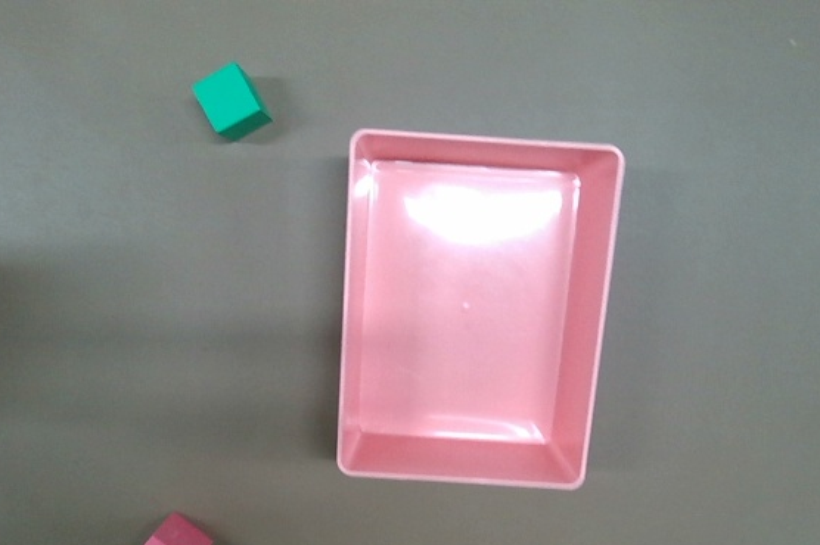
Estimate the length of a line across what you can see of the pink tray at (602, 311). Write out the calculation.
True size ~ 32.4 cm
Edges: (464, 482), (487, 138)
Apparent size = sqrt((487 - 464)**2 + (482 - 138)**2) = 345 px
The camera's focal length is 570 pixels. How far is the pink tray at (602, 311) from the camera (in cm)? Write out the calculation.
Depth = focal length * true size / apparent size = 570 * 32.4 / 345 = 53.5 cm
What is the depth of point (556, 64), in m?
0.568
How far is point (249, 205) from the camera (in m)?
0.600
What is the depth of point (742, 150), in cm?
58.2
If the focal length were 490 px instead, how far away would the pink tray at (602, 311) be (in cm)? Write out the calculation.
Depth = focal length * true size / apparent size = 490 * 32.4 / 345 = 46.0 cm
